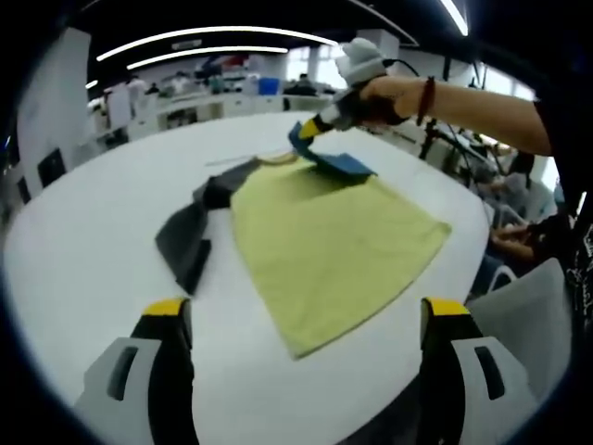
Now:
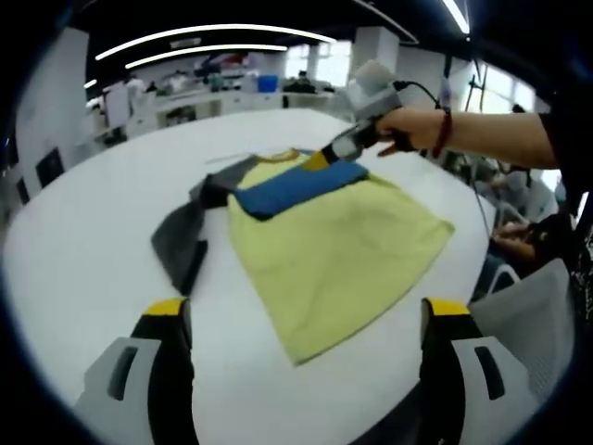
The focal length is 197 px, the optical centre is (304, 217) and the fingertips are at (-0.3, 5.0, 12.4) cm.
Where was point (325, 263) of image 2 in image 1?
[324, 262]
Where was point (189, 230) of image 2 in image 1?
[193, 230]
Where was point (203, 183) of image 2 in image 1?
[206, 184]
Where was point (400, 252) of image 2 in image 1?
[397, 252]
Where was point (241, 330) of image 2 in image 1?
[243, 327]
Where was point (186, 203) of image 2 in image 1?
[190, 204]
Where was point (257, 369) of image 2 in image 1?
[257, 364]
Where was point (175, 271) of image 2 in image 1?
[179, 270]
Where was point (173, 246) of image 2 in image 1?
[177, 245]
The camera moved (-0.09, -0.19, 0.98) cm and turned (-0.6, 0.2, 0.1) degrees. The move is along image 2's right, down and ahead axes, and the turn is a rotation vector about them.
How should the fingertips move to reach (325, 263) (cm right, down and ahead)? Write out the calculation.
Same point in image 1: (324, 262)
Lens distortion: small
Corrected for the turn = (324, 262) rotated by (0.6, -0.2, -0.1) degrees = (323, 260)
Shift in y = 260 - 263 = -3 px, too small to triangulate
Estimated depth ≈ 24.2 cm
Right of the camera ≈ 2.7 cm
Down from the camera ≈ 5.8 cm
From the fingertips = (right, down, depth) - fingertips = (2.7, 5.8, 24.2) - (-0.3, 5.0, 12.4) = (3.0, 0.8, 11.8) cm
Between the fingers? no
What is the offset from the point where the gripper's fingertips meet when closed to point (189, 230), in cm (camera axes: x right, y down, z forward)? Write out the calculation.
Same point in image 1: (193, 230)
Lens distortion: too large to triangulate
Estimated depth ≈ 23.8 cm
Right of the camera ≈ -15.7 cm
Down from the camera ≈ 1.7 cm
From the fingertips = (right, down, depth) - fingertips = (-15.7, 1.7, 23.8) - (-0.3, 5.0, 12.4) = (-15.4, -3.3, 11.4) cm
Between the fingers? no
